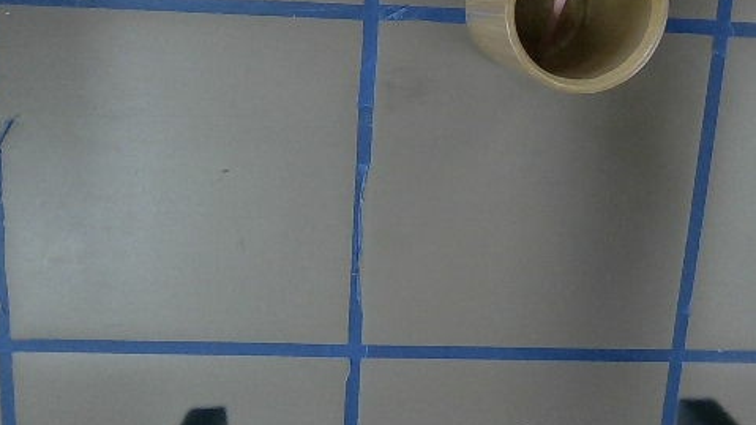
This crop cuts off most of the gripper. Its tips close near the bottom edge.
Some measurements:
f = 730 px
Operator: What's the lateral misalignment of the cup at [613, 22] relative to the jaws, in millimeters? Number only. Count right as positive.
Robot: 113
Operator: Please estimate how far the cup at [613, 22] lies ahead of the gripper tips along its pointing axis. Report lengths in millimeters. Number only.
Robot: 275
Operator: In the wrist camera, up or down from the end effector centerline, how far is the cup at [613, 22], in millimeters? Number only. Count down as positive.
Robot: -103
